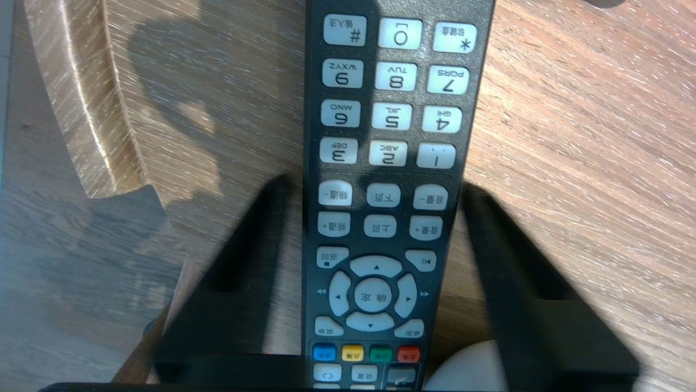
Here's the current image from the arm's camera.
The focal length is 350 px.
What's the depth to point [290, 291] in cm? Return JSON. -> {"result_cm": 14}
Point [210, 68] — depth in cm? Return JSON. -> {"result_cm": 11}
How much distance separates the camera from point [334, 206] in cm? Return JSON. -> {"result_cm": 11}
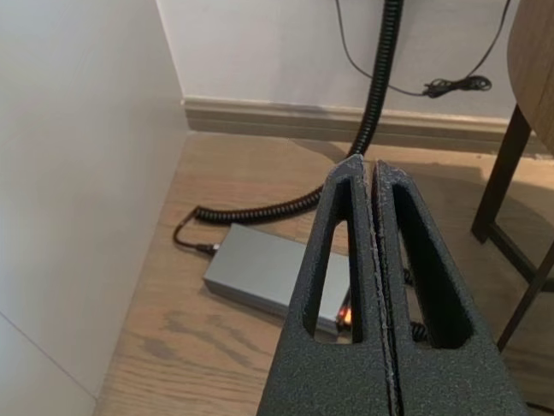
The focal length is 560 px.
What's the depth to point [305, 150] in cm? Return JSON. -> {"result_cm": 114}
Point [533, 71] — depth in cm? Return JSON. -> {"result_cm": 44}
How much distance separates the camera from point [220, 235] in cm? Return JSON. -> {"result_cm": 103}
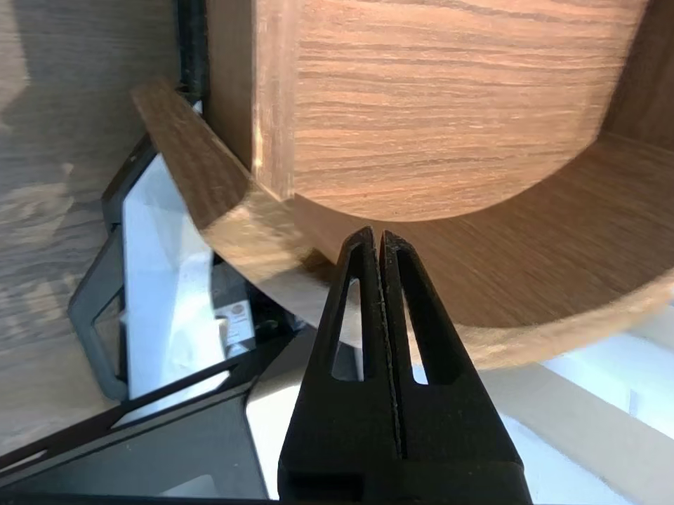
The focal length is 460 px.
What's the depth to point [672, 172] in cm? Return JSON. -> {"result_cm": 26}
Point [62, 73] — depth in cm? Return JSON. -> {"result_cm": 56}
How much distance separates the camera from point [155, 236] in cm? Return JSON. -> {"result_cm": 46}
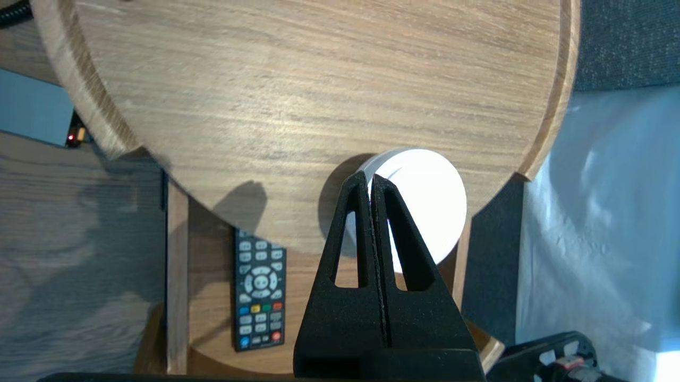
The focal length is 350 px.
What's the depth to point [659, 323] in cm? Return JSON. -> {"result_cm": 48}
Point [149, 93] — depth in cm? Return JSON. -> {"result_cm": 20}
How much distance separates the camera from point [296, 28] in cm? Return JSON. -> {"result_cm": 23}
